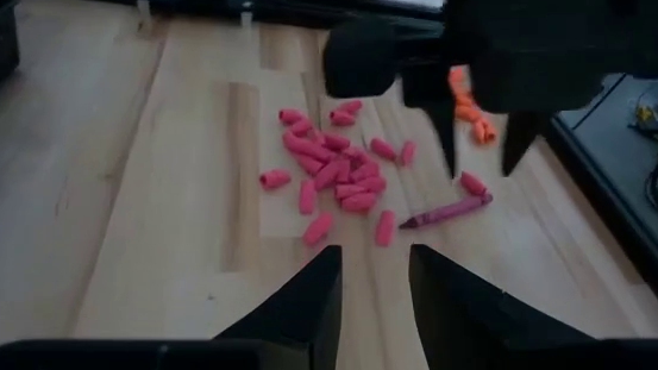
Depth estimate for pixel x=214, y=249, please. No need to be exact. Don't use digits. Answer: two hundred forty-five millimetres
How far away from the viewer does pixel x=619, y=98 sit? No need to be exact. Don't use digits. Answer: two thousand four hundred millimetres
Quick one: pixel x=258, y=220 or pixel x=606, y=10, which is farther out from the camera? Answer: pixel x=258, y=220
